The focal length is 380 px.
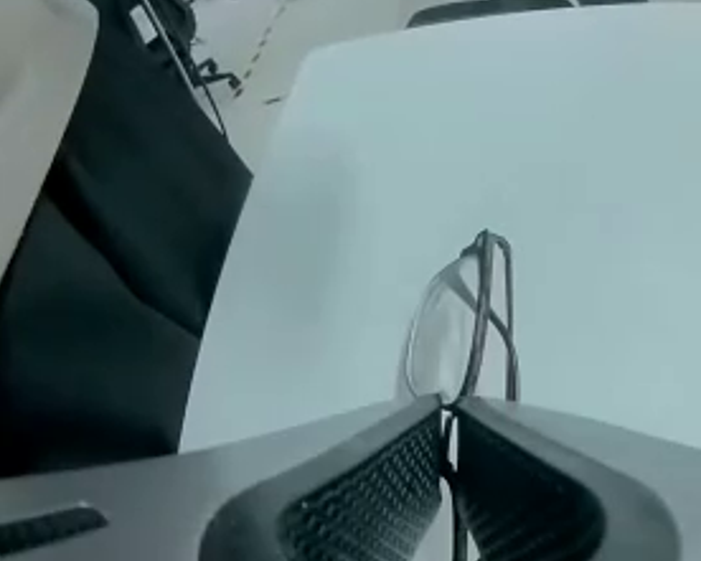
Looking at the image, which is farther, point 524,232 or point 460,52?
point 460,52

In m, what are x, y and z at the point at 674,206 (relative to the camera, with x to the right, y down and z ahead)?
(0.164, -0.033, 0.150)

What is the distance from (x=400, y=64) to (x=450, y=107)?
7.5 cm

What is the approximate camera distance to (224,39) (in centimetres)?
240.7

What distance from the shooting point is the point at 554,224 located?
0.17 meters

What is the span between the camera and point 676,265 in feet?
0.46

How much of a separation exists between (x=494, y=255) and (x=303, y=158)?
151 millimetres

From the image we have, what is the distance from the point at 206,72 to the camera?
2.07 m

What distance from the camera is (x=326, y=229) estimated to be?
227mm

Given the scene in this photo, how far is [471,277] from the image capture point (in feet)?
0.59

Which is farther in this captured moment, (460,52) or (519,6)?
(519,6)

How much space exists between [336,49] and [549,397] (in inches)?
12.94

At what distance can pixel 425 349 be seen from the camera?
17.5 centimetres

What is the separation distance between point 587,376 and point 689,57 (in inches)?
9.99

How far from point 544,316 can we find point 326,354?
105 millimetres

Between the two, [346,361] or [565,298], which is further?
[346,361]

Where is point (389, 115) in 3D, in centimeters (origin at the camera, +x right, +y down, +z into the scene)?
(2.4, -11.5, 25.2)

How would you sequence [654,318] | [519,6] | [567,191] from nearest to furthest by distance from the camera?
[654,318], [567,191], [519,6]

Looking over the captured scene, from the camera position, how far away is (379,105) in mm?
261

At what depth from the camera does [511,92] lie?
0.22 metres

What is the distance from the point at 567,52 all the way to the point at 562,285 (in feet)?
0.63

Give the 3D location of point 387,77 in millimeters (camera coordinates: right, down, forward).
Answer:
(23, -157, 273)

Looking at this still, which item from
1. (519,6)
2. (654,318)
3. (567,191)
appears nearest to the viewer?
(654,318)
